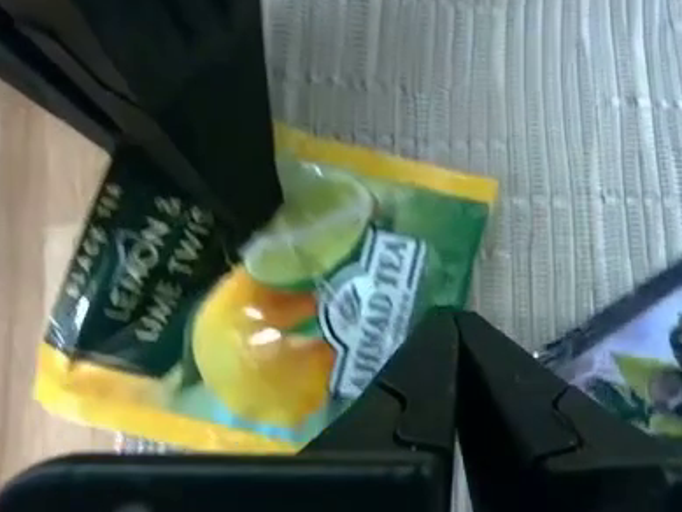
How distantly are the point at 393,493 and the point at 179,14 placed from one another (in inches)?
4.09

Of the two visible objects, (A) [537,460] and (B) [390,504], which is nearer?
(B) [390,504]

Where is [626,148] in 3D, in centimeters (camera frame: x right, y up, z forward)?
(9.1, 3.4, 17.0)

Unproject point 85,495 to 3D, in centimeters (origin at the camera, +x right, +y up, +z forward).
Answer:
(-1.5, -1.5, 3.7)

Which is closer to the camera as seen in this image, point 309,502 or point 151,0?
point 309,502

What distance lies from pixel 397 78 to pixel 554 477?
5.80 inches

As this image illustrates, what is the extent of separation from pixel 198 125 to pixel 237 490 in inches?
3.99

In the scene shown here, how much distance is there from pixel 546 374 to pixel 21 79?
11.3 cm

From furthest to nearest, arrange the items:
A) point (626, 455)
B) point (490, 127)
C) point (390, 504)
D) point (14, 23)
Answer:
1. point (490, 127)
2. point (14, 23)
3. point (626, 455)
4. point (390, 504)

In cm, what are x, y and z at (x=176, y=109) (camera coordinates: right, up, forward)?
(-3.3, 3.0, 11.9)

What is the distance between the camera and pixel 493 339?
0.09 metres

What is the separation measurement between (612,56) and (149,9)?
143 mm

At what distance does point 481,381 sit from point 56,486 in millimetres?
57

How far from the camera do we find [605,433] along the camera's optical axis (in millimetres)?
60

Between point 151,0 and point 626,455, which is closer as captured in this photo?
point 626,455

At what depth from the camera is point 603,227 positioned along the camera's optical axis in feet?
0.55

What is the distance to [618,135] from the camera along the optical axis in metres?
0.17

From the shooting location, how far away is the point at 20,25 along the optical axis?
10.1 centimetres

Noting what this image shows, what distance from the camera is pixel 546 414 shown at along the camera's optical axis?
0.07 m

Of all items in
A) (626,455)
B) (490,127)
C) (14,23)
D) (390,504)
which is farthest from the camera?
(490,127)

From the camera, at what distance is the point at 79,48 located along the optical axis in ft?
0.33

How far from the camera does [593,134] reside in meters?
0.17

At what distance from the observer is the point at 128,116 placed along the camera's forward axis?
4.57 inches
